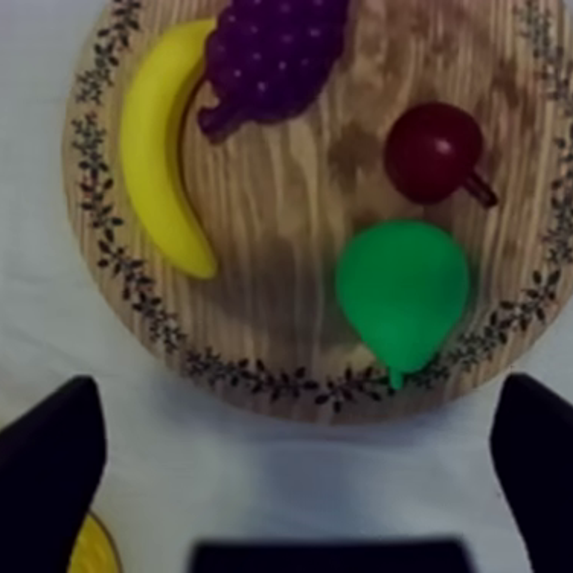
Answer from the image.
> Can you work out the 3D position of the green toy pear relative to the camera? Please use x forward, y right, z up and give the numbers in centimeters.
(29.6, 5.7, 0.2)
